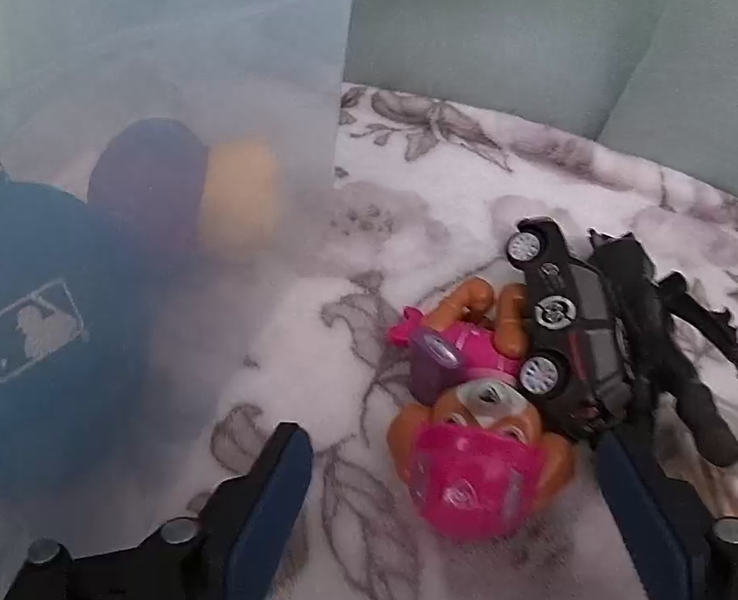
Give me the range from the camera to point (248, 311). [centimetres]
15.7 cm
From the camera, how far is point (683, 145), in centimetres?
20.0 cm
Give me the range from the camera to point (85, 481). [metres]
0.103 m
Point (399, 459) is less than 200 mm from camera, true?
yep
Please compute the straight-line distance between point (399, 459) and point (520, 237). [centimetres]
7.8 cm
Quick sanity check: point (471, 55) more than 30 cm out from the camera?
nope
